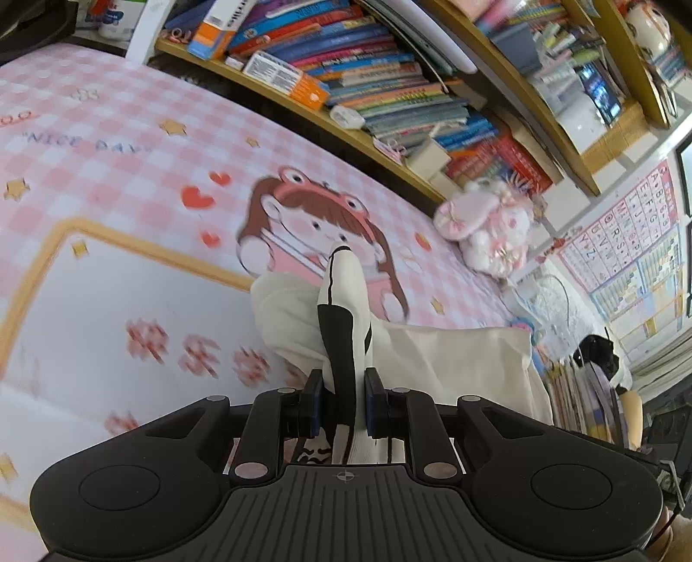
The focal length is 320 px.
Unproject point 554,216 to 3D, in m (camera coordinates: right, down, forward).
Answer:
(0.518, -0.202, 0.667)

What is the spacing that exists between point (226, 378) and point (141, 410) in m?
0.063

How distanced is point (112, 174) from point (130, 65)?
0.291 m

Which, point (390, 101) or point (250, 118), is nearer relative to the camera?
point (250, 118)

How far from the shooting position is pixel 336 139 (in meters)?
0.523

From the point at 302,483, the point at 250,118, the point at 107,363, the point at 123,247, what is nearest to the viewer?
the point at 302,483

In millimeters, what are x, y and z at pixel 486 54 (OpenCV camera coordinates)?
(243, -422, 402)

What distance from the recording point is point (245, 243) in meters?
0.274

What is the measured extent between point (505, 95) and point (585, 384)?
60.2cm

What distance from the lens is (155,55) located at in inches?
13.82

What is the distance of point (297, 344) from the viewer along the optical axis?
155 mm

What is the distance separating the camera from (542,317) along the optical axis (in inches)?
24.17

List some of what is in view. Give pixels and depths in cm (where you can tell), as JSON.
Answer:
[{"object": "cream shirt", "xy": [454, 363]}, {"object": "pink checked mat", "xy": [129, 143], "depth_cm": 24.6}, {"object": "cartoon girl", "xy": [312, 224], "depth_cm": 35.1}]

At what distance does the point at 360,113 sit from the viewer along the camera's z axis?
53.2cm

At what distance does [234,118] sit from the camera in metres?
0.388

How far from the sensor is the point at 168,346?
18.2 cm

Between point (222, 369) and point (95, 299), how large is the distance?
10.0 cm

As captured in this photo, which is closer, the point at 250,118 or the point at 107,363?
the point at 107,363
